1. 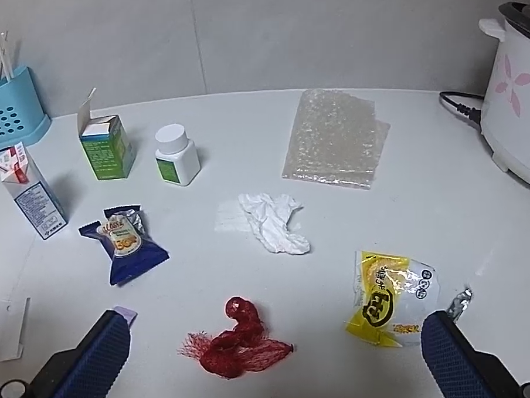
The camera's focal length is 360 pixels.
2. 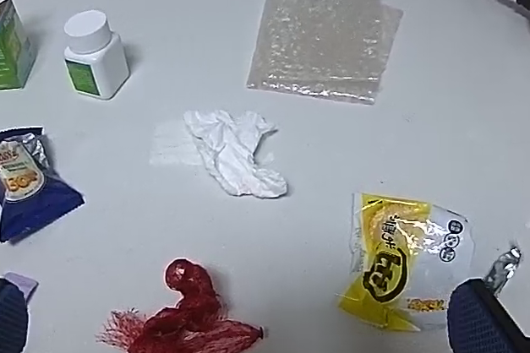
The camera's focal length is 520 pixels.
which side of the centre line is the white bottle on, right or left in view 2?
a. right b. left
b
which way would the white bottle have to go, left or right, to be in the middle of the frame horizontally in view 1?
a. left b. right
b
